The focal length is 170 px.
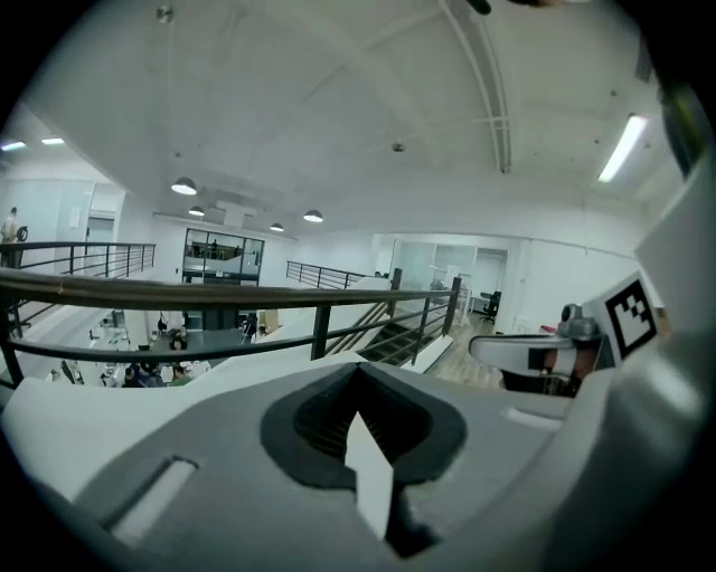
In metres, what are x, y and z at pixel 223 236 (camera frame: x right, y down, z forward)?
(-5.584, -2.028, 5.728)

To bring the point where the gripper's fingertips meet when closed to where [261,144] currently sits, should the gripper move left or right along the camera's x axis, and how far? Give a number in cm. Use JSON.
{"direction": "left", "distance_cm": 220.1}

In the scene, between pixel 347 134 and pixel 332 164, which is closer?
pixel 347 134

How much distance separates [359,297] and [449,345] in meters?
3.102

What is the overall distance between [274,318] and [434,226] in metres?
6.092

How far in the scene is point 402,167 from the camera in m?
3.661

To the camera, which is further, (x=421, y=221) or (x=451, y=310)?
(x=421, y=221)

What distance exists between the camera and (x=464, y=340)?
364.1 cm

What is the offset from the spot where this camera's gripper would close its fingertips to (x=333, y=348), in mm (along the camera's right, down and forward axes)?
(-488, 1165, 3025)

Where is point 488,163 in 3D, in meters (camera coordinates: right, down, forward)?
(2.964, -2.795, 2.793)

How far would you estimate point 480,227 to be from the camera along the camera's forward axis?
3.219m

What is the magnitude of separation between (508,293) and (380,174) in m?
4.984

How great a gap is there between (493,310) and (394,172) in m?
5.706

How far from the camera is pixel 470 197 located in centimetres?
327.0

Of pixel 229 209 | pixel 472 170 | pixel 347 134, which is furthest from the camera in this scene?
pixel 229 209

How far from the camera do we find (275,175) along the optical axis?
411.8 cm

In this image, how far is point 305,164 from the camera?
12.215 ft

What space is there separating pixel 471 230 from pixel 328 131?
3.744 m

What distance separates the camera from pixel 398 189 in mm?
4241

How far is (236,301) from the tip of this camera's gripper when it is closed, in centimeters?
55.4

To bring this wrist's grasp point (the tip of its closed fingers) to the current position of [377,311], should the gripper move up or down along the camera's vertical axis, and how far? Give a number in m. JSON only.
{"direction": "down", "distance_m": 0.571}

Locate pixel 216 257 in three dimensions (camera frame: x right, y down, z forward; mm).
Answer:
(-5855, -1149, 5709)

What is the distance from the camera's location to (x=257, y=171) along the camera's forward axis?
149.70 inches

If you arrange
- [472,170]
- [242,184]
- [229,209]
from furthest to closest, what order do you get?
[229,209], [242,184], [472,170]

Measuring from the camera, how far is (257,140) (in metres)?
2.685

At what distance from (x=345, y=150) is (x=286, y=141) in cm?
131.3

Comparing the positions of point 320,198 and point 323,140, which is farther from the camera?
point 320,198
